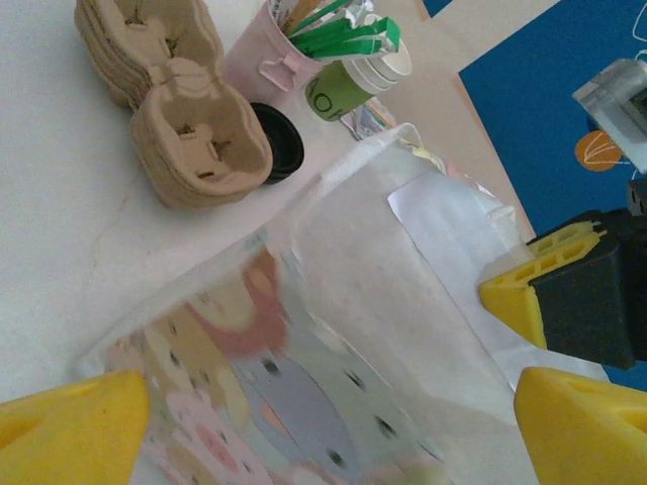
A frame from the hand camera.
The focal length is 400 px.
the pink cup lateral offset from jaws = 2.6 inches left
the pink cup approach-axis distance ahead of gripper = 15.5 inches
Cam view up-or-down from the gripper axis for the pink cup = up
